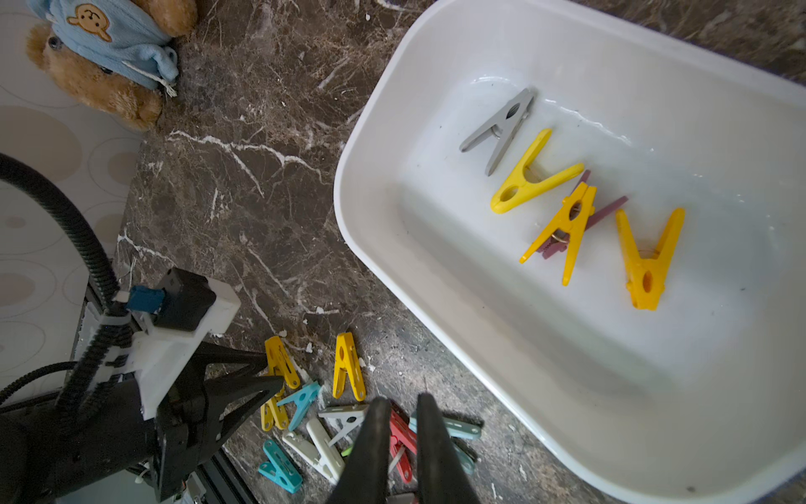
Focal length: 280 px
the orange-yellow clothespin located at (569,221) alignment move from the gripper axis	0.10 m to the right; 0.03 m up
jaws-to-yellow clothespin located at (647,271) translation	0.14 m to the right; 0.01 m up; 0.08 m forward
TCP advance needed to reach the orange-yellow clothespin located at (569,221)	0.09 m
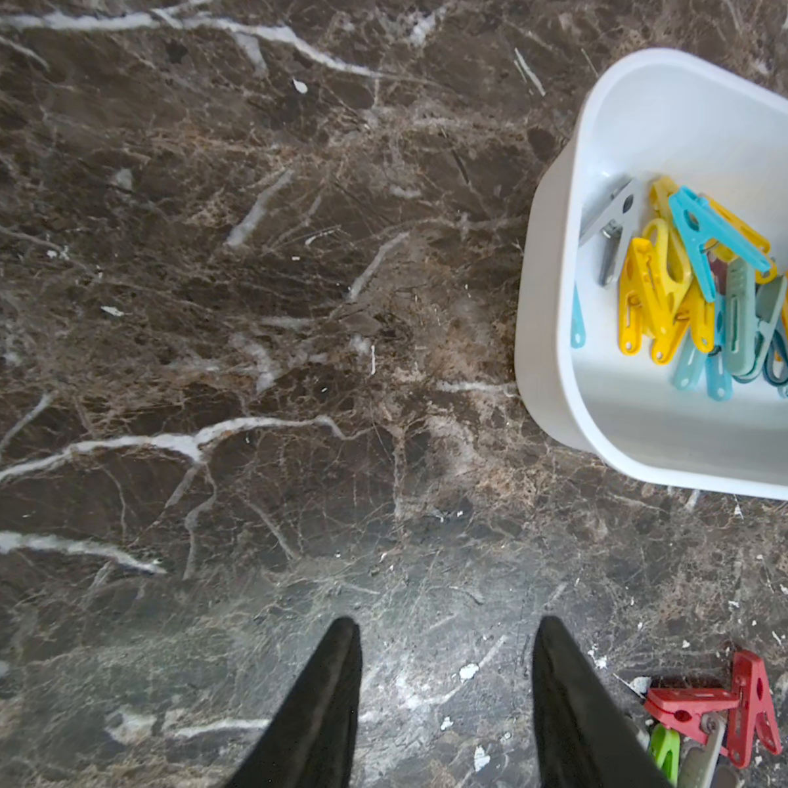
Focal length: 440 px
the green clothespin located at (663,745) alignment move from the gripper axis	0.12 m to the right; 0.17 m down
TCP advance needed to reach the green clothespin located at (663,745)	0.07 m
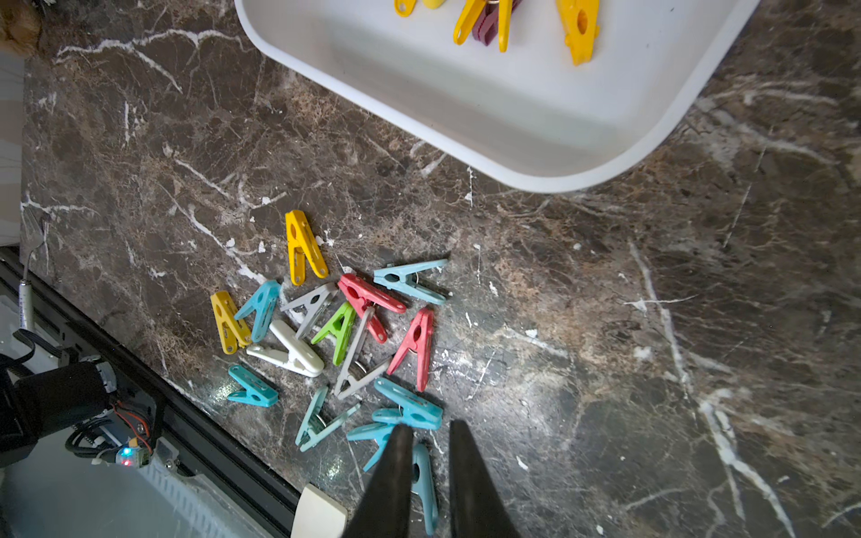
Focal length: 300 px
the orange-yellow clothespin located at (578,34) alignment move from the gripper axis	0.08 m to the right; 0.12 m up
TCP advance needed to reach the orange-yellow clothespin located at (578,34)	0.13 m
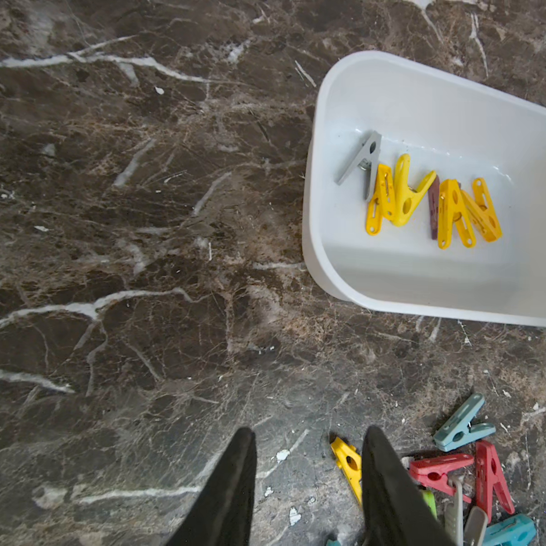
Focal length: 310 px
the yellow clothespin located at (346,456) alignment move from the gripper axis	0.03 m to the right; 0.12 m down
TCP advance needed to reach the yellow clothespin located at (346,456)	0.08 m
